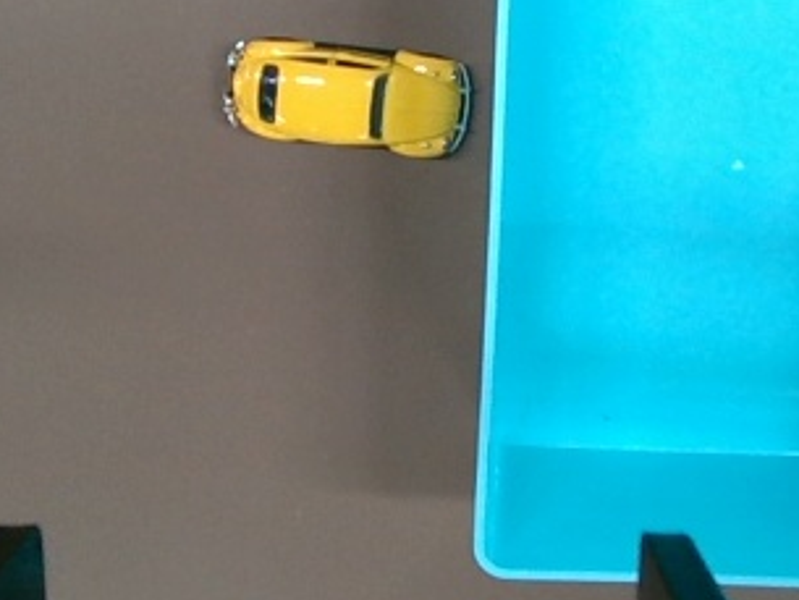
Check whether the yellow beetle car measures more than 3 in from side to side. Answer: no
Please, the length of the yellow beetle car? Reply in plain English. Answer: 4.4 in or so.
